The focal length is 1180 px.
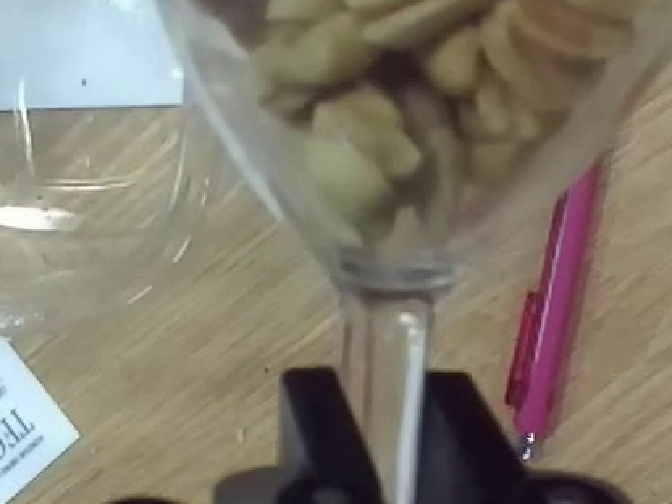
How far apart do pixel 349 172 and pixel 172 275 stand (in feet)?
1.019

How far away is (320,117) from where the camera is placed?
140 millimetres

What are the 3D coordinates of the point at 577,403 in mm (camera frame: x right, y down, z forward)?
(80, 51, 411)

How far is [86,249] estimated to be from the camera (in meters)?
0.453

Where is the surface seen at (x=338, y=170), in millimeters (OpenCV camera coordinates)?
(0, -10, 142)

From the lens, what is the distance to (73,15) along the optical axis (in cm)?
44.7

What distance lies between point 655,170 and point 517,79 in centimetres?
27.4

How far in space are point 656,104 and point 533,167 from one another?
26.8cm

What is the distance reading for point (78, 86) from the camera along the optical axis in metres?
0.448

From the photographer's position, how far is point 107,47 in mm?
444

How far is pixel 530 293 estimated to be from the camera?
40.8 centimetres

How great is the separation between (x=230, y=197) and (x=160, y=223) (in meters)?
0.029

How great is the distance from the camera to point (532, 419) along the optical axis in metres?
0.405

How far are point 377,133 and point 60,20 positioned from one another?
13.24 inches

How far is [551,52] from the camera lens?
0.136m

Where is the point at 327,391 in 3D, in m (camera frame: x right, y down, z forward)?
(-0.001, 0.019, 0.161)

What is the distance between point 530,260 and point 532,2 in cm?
28.3

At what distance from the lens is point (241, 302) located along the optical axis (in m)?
0.438
